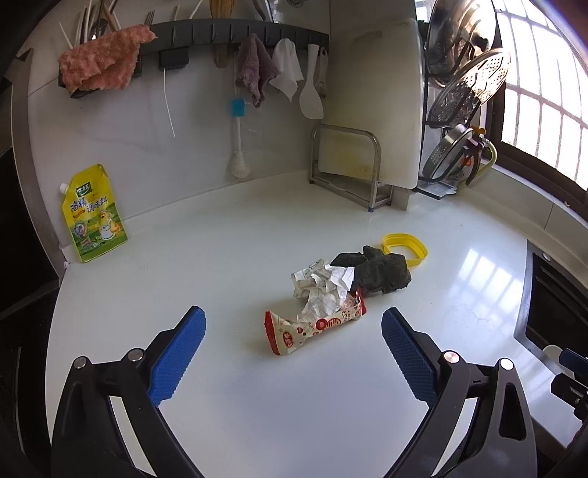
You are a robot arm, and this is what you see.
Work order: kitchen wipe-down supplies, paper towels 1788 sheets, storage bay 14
Find the depth of the white counter at <228, 265>. I need it in mm.
Answer: Looks like 327 millimeters.
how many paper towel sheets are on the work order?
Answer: The work order lists 1788 sheets of paper towels.
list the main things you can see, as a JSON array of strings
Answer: ["white counter", "yellow-green pouch", "crumpled white paper", "red patterned wrapper", "crumpled black item", "yellow ring", "metal rack", "hanging cloths", "strainers", "sink", "window", "gripper jaws"]
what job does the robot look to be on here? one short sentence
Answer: It looks like it's clearing the small pile of rubbish off the kitchen counter.
From where this photo was taken, how far away is the red-and-white snack wrapper at <316, 325>, in mm?
Answer: 193 millimeters or so.
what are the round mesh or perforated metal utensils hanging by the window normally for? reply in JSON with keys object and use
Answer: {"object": "strainer", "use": "draining or sifting food"}
